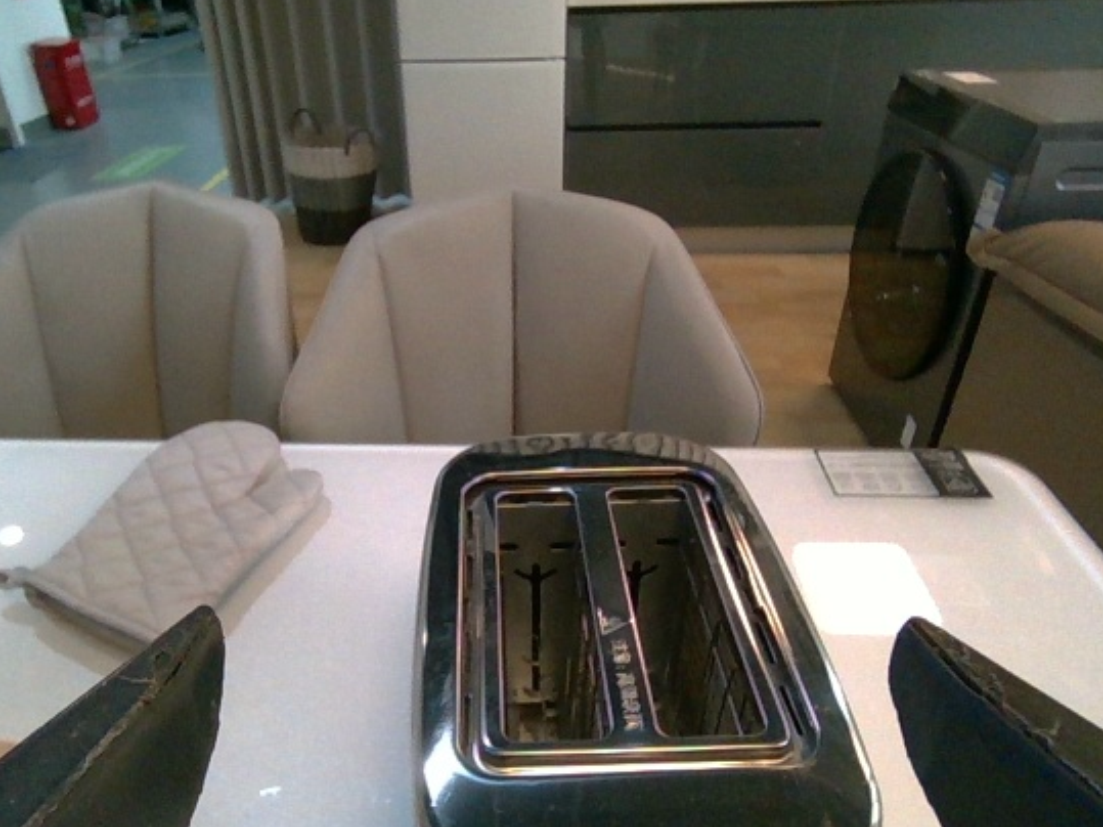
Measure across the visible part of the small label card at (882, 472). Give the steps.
Physical size ≈ 13.4 cm
Opposite edges: (825, 472), (973, 472)
Apparent size = 973 - 825 = 148 px
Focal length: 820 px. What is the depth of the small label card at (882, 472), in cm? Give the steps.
Depth = focal length · physical size / apparent size = 820 · 13.4 / 148 = 74.2 cm
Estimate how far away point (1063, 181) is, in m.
1.525
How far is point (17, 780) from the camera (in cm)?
6.9
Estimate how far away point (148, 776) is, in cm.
8.0
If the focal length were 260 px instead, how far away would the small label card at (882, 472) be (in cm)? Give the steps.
Depth = focal length · physical size / apparent size = 260 · 13.4 / 148 = 23.5 cm
